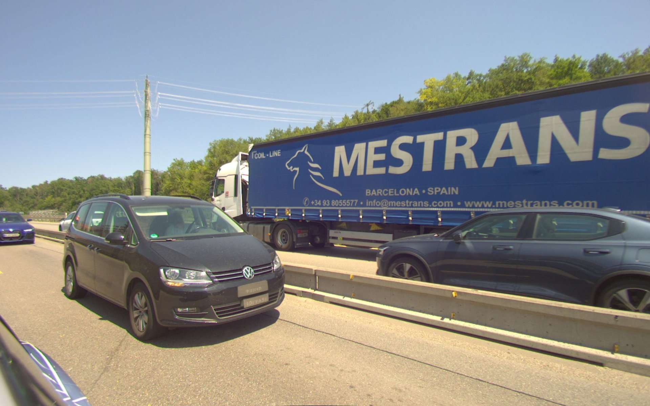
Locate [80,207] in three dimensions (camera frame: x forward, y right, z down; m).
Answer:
(6.07, -4.30, 0.10)

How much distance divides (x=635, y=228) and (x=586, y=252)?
0.63 metres

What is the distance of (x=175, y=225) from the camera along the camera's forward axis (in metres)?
6.20

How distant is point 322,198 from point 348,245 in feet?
6.71

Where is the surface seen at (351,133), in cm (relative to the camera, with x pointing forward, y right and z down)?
(1018, 97, -201)

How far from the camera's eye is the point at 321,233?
11.0m

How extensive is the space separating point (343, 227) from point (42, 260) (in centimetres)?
953

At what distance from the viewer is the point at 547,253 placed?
13.7 feet

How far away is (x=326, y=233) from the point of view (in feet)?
36.6

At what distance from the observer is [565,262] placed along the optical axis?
4.00 meters

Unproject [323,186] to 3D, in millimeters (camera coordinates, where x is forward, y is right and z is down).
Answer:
(10872, 99, -492)

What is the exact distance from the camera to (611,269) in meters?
3.75

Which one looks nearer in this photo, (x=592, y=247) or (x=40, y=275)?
(x=592, y=247)

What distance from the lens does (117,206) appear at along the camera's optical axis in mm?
5146

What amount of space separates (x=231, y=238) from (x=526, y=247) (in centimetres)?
411

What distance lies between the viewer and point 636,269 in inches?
142

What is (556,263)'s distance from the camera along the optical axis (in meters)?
4.10

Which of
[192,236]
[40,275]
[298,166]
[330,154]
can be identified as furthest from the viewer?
[298,166]

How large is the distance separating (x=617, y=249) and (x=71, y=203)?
8713 millimetres

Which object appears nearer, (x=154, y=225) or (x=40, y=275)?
(x=154, y=225)

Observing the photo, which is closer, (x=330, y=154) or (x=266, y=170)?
(x=330, y=154)

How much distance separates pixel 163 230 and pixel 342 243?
650cm

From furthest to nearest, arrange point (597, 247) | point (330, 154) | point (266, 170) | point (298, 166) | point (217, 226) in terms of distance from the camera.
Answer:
point (266, 170) > point (298, 166) > point (330, 154) > point (217, 226) > point (597, 247)
